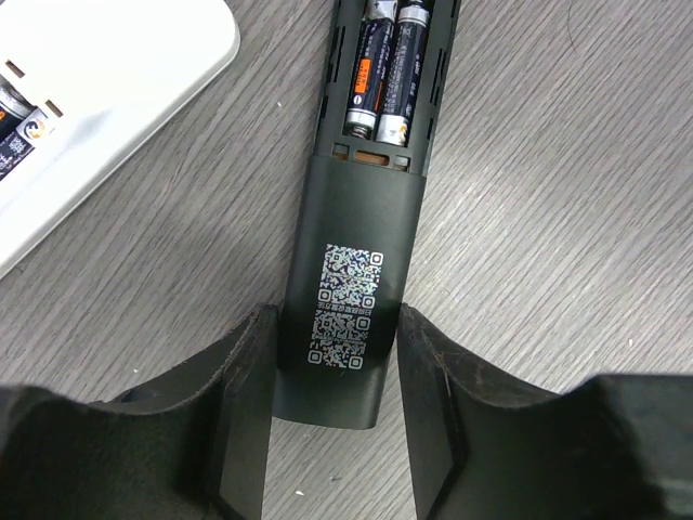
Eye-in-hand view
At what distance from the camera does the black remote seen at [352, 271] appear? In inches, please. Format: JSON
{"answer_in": 5.6}
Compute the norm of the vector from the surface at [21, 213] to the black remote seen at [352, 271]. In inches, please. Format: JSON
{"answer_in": 4.0}
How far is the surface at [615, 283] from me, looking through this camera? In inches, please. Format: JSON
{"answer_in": 6.4}
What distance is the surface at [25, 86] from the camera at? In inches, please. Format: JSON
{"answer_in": 4.5}
